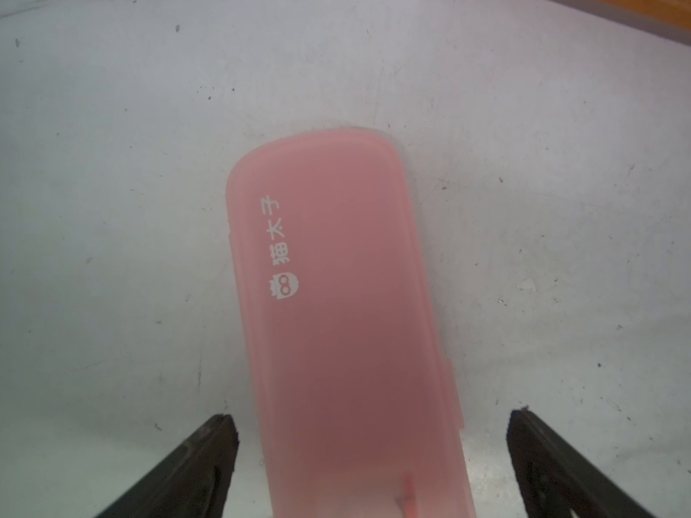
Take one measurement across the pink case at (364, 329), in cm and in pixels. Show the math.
Physical size ≈ 8.0 cm
Edge pixels: (247, 348), (433, 318)
Size in the image = √((433 − 247)² + (348 − 318)²) = 188 px
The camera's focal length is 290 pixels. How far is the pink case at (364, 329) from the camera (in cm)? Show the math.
Distance = focal length × physical size / size in the image = 290 × 8.0 / 188 = 12.3 cm
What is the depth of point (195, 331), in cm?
12.4
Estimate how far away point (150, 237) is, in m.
0.126
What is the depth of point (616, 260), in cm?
13.4
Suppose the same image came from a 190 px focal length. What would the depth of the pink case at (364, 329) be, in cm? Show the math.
Distance = focal length × physical size / size in the image = 190 × 8.0 / 188 = 8.1 cm
